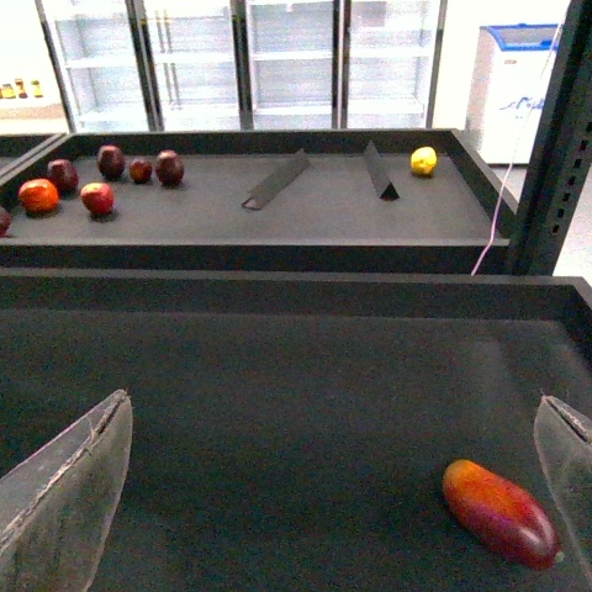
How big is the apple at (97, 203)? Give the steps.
Physical span: about 7.5 cm
Opposite edges: (97, 183), (97, 215)
Span in the image = 215 - 183 = 32 px
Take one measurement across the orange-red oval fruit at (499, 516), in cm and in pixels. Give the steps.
Physical span: about 6.7 cm
Opposite edges: (479, 538), (524, 490)
Span in the image = sqrt((524 - 479)^2 + (538 - 490)^2) = 66 px
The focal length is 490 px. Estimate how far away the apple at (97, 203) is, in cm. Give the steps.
Distance from the camera = focal length * physical span / span in the image = 490 * 7.5 / 32 = 114.8 cm
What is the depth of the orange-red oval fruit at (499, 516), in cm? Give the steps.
Distance from the camera = focal length * physical span / span in the image = 490 * 6.7 / 66 = 49.7 cm
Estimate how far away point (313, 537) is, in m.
0.500
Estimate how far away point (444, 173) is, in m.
1.373
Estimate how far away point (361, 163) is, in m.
1.465
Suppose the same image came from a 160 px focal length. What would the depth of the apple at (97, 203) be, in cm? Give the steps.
Distance from the camera = focal length * physical span / span in the image = 160 * 7.5 / 32 = 37.5 cm
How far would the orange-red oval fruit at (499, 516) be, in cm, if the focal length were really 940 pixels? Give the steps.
Distance from the camera = focal length * physical span / span in the image = 940 * 6.7 / 66 = 95.4 cm
